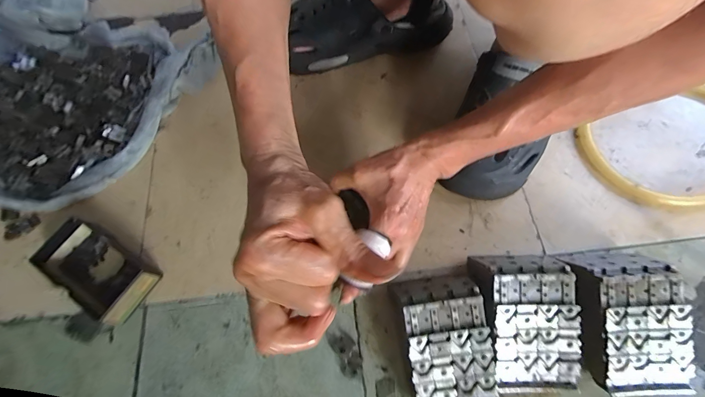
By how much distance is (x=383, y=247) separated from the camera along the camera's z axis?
31.2 centimetres

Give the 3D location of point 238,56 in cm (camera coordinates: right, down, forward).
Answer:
(-8.4, -10.4, 23.9)

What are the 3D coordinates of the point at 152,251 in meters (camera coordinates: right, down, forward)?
(-0.260, 0.069, 0.424)

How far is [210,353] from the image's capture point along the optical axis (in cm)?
37.5

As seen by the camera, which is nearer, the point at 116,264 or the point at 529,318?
the point at 529,318

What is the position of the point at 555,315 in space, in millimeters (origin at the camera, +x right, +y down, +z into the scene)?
(200, 114, 329)

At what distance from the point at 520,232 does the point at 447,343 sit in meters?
0.177

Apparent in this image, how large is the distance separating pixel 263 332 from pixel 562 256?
14.54 inches

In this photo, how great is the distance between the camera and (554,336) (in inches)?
12.99

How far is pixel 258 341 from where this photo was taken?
20.5 centimetres

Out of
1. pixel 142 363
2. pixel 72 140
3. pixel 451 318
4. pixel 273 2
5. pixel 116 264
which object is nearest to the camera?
pixel 273 2

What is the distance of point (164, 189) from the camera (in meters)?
0.456

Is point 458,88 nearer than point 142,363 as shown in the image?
No

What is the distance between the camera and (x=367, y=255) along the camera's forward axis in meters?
0.200

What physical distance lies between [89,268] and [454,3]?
67.7 cm

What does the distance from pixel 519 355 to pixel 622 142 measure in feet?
1.079

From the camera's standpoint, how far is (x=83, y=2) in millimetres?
585

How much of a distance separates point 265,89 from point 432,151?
0.549ft

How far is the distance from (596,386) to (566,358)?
62 mm

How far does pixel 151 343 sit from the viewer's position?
38.2cm

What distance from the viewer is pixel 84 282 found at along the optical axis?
406 mm

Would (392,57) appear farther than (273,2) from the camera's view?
Yes

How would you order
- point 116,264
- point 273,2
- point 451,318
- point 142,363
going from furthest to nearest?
point 116,264 > point 142,363 > point 451,318 > point 273,2
